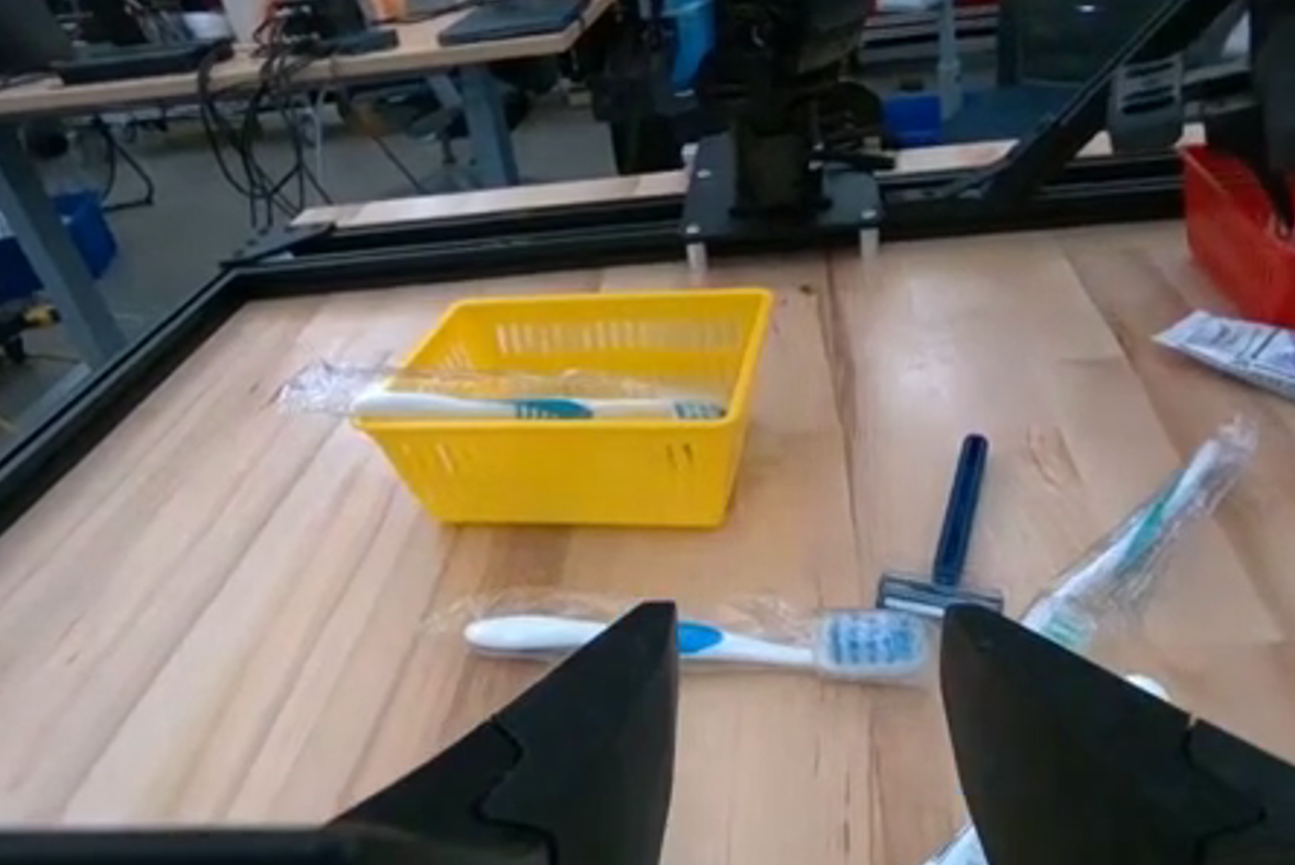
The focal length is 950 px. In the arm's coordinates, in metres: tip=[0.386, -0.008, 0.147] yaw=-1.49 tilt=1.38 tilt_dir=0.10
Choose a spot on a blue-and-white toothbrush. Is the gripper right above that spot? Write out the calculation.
Blue-and-white toothbrush: pixel (874, 642)
Going straight down, the gripper lands: below the picture
Error right in the picture ≈ 0.023 m
Error up in the picture ≈ 0.146 m
Picture right, in the arm's axes = (cos(yaw), sin(yaw)) = (cos(-1.49), sin(-1.49)) = (0.081, -0.997)
Picture up, in the arm's axes = (-sin(yaw), cos(yaw)) = (0.997, 0.081)
Move = error right · picture right + error up · picture up = 0.023 · (0.081, -0.997) + 0.146 · (0.997, 0.081) = (0.147, -0.011) m
Target = tip + move = (0.386, -0.008) + (0.147, -0.011) = (0.533, -0.019) m
Distance to move = √(0.147² + (-0.011)²) = 0.147 m
Lined up (within 0.02 m)? 0.147 ≥ 0.02, so no
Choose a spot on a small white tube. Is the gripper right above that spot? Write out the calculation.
Small white tube: pixel (1276, 359)
Going straight down, the gripper lands: below the picture
Error right in the picture ≈ 0.215 m
Error up in the picture ≈ 0.290 m
Picture right, in the arm's axes = (cos(yaw), sin(yaw)) = (cos(-1.49), sin(-1.49)) = (0.081, -0.997)
Picture up, in the arm's axes = (-sin(yaw), cos(yaw)) = (0.997, 0.081)
Move = error right · picture right + error up · picture up = 0.215 · (0.081, -0.997) + 0.290 · (0.997, 0.081) = (0.307, -0.191) m
Target = tip + move = (0.386, -0.008) + (0.307, -0.191) = (0.693, -0.199) m
Distance to move = √(0.307² + (-0.191)²) = 0.362 m
Lined up (within 0.02 m)? 0.362 ≥ 0.02, so no
